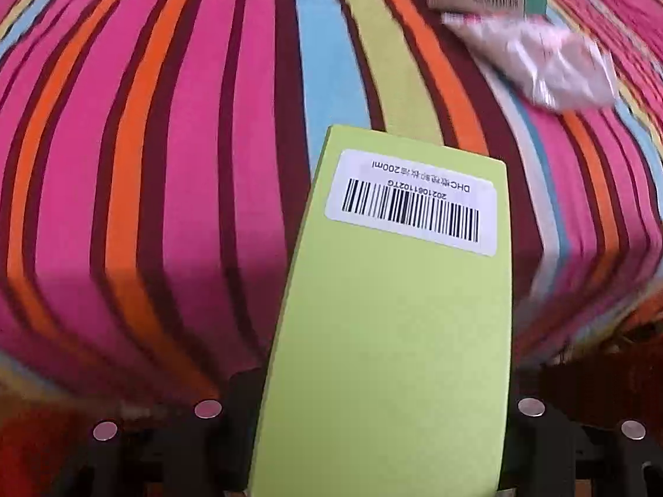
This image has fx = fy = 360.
the barcode label at pixel (416, 200) len: 3.7 centimetres
greater camera distance (the striped bedspread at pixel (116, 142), the barcode label at pixel (416, 200)): The striped bedspread
